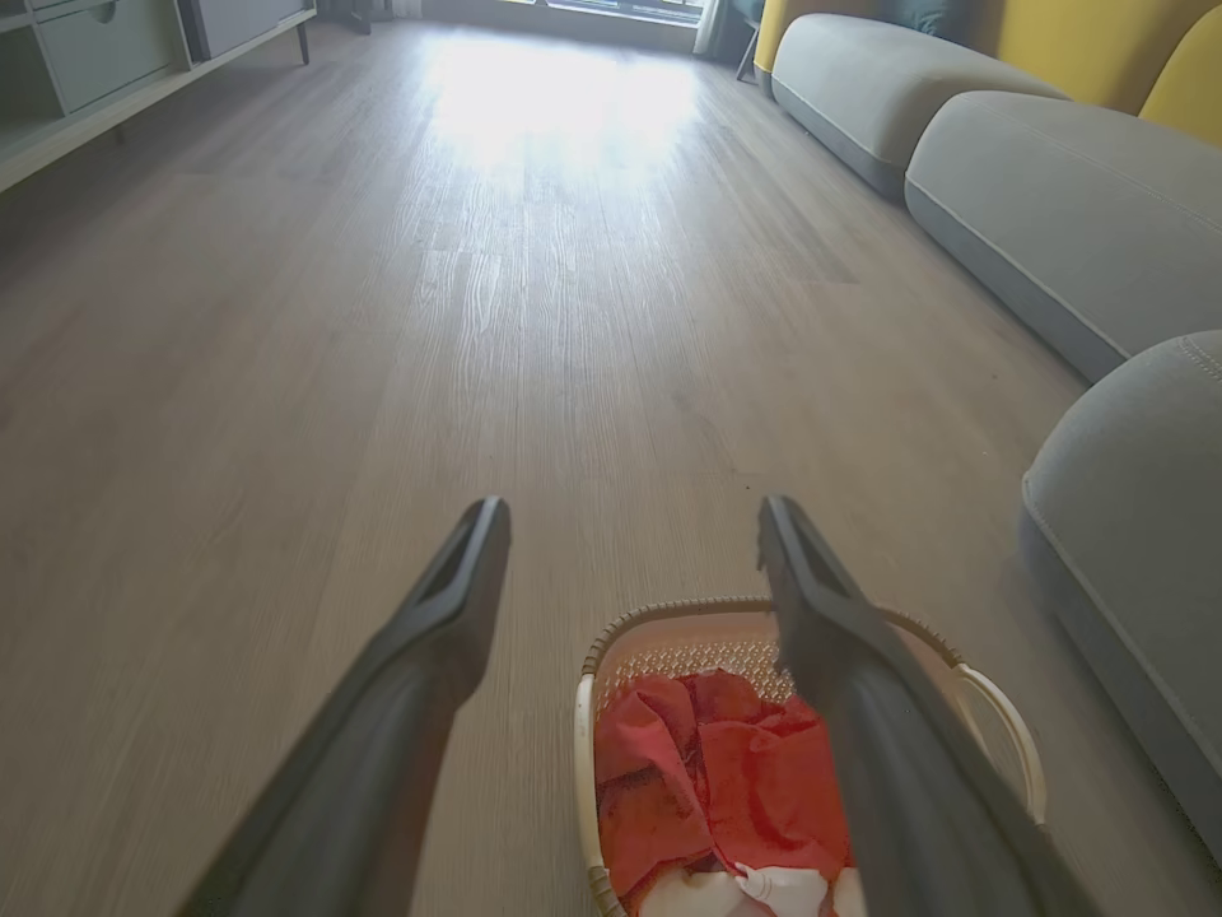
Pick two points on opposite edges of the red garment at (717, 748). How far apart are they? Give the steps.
Physical size ≈ 14.0 cm
Endpoints: (712, 672), (727, 868)
Size in pixels = √((727 − 712)² + (868 − 672)²) = 197 px
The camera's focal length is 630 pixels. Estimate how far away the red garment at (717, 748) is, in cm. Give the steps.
Depth = focal length × physical size ÷ size in pixels = 630 × 14.0 ÷ 197 = 44.8 cm
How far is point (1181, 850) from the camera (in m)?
0.535
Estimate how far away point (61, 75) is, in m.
0.965
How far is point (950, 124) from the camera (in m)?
1.479
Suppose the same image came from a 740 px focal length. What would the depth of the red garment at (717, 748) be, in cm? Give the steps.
Depth = focal length × physical size ÷ size in pixels = 740 × 14.0 ÷ 197 = 52.6 cm
